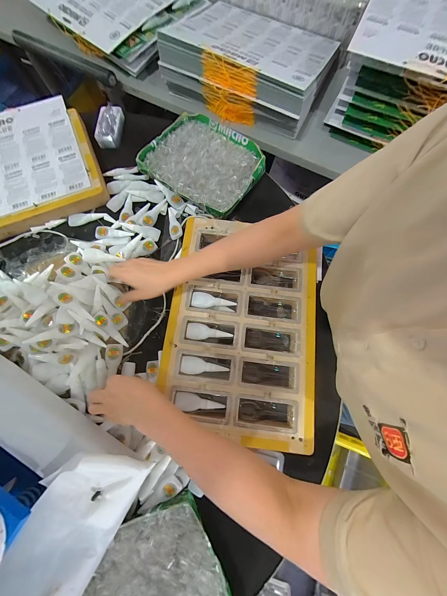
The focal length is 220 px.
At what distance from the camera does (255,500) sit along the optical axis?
236 millimetres

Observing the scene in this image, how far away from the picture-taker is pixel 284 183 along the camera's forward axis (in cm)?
79.1

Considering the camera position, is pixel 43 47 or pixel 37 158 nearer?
pixel 37 158

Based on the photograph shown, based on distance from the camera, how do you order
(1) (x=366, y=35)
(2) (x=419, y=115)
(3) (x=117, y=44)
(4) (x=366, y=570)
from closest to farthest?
(4) (x=366, y=570) < (1) (x=366, y=35) < (2) (x=419, y=115) < (3) (x=117, y=44)

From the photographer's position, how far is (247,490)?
0.242 meters

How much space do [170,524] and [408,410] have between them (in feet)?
1.244

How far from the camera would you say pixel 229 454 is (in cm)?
27.1

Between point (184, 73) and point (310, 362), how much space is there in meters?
0.685

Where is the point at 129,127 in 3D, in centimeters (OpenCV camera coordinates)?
(-24.6, -44.7, 57.4)

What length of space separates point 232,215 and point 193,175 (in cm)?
14.1

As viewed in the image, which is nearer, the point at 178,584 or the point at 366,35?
the point at 178,584

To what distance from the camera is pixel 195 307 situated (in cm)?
41.7

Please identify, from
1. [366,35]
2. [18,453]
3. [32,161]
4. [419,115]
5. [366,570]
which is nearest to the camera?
[366,570]

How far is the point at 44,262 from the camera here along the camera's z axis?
46.9 centimetres

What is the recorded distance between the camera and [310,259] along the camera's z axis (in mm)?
437

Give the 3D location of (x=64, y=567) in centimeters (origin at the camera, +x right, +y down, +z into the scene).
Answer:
(-19.6, 33.2, 26.9)

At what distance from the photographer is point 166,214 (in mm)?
504

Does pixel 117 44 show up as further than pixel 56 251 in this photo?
Yes

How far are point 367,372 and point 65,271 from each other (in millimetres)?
517

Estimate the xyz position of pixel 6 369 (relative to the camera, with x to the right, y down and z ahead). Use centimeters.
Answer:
(-35.2, 11.5, 35.4)

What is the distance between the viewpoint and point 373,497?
0.650ft

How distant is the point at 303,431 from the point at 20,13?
1269mm

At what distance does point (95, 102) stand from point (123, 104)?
38.51 inches
